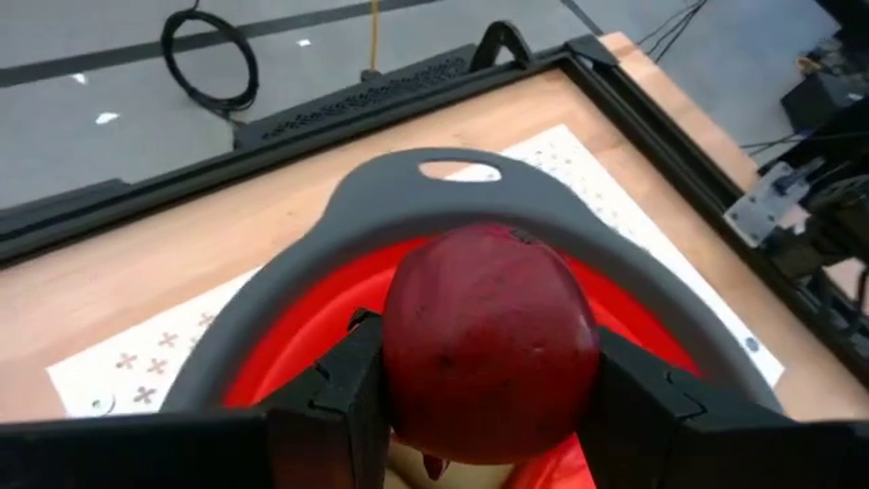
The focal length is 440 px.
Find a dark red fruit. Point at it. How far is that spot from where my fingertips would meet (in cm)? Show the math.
Where the fingertips would meet: at (478, 326), depth: about 11.0 cm
Dark red fruit: at (490, 337), depth: about 7.8 cm
Forward = object depth - fingertip depth = 7.8 - 11.0 = -3.2 cm
Right of the fingertips: about -0.1 cm
Down from the fingertips: about -0.3 cm
Distance = sqrt(forward^2 + right^2 + down^2) = sqrt((-3.2)^2 + (-0.1)^2 + (-0.3)^2) = 3.2 cm
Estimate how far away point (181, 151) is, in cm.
129.6
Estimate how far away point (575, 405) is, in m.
0.081
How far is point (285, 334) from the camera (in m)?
0.140
